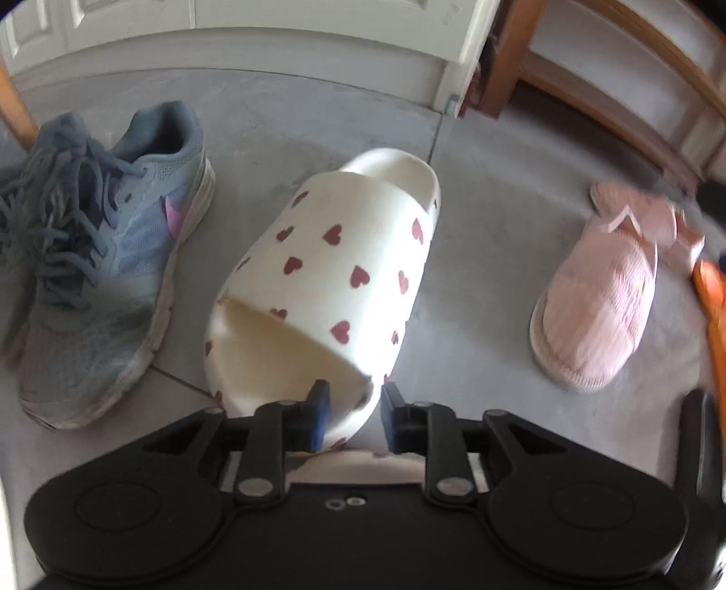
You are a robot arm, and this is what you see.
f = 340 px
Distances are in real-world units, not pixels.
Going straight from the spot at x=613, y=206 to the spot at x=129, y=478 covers 49.7 cm.
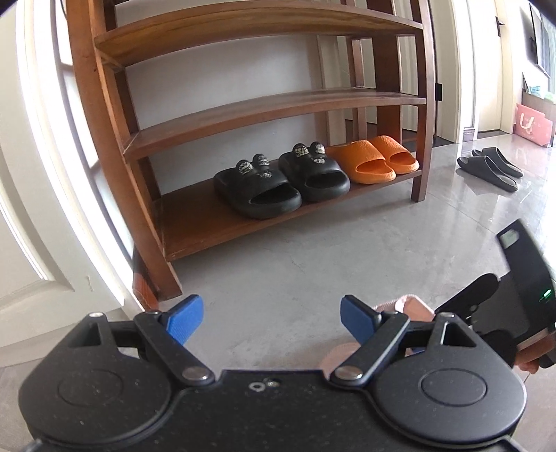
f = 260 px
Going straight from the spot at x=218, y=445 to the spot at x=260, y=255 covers 51.3 cm.
